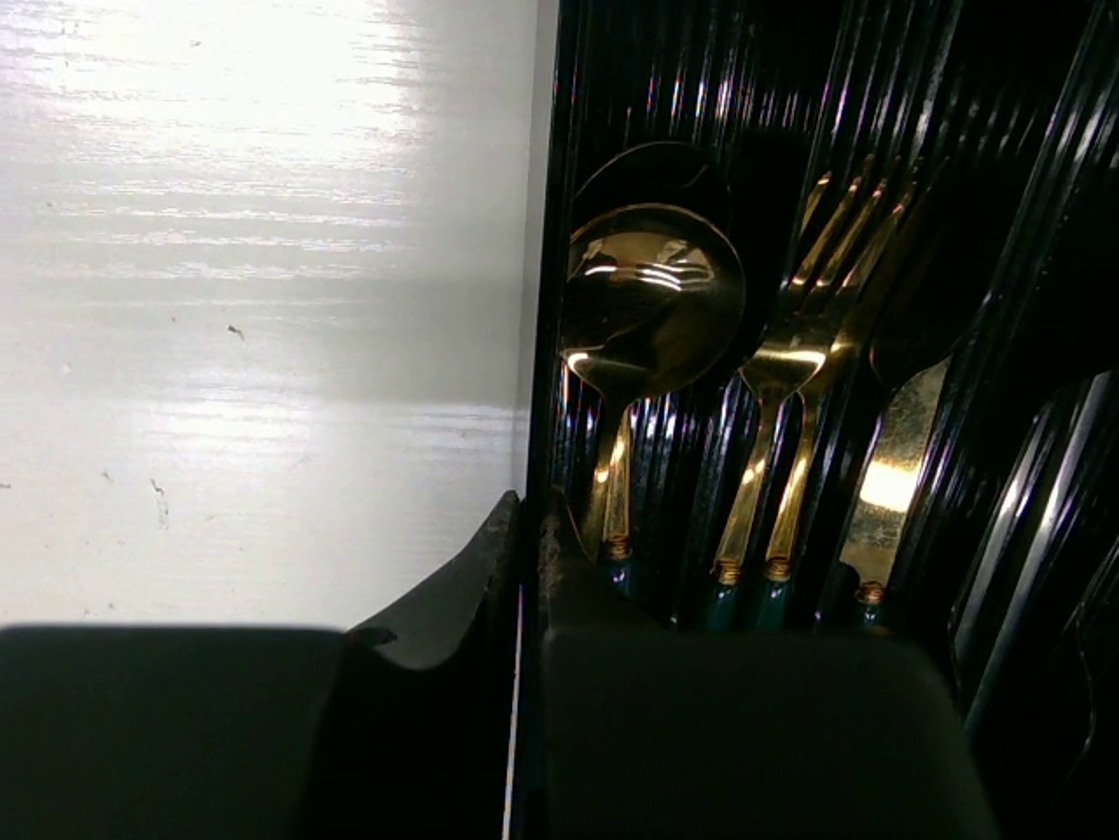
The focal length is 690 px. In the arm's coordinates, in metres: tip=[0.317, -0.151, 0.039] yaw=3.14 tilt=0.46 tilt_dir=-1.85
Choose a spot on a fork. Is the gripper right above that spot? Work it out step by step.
Fork: pixel (794, 363)
Going straight down, the gripper lands at: (522, 453)
Offset right in the picture: about 0.065 m
Offset up in the picture: about 0.023 m
Picture right, in the arm's axes = (cos(yaw), sin(yaw)) = (cos(3.14), sin(3.14)) = (-1.000, 0.002)
Picture up, in the arm's axes = (-sin(yaw), cos(yaw)) = (-0.002, -1.000)
Move = offset right * picture right + offset up * picture up = 0.065 * (-1.000, 0.002) + 0.023 * (-0.002, -1.000) = (-0.065, -0.023) m
Goal = tip + move = (0.317, -0.151) + (-0.065, -0.023) = (0.252, -0.174) m
Distance to move = sqrt((-0.065)^2 + (-0.023)^2) = 0.069 m
Lined up (within 0.02 m)? 0.069 >= 0.02, so no
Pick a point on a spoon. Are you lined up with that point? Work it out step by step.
Spoon: pixel (654, 296)
Going straight down, the gripper lands at: (522, 453)
Offset right in the picture: about 0.029 m
Offset up in the picture: about 0.041 m
Picture right, in the arm's axes = (cos(yaw), sin(yaw)) = (cos(3.14), sin(3.14)) = (-1.000, 0.002)
Picture up, in the arm's axes = (-sin(yaw), cos(yaw)) = (-0.002, -1.000)
Move = offset right * picture right + offset up * picture up = 0.029 * (-1.000, 0.002) + 0.041 * (-0.002, -1.000) = (-0.029, -0.041) m
Goal = tip + move = (0.317, -0.151) + (-0.029, -0.041) = (0.288, -0.192) m
Distance to move = sqrt((-0.029)^2 + (-0.041)^2) = 0.050 m
Lined up (within 0.02 m)? 0.050 >= 0.02, so no
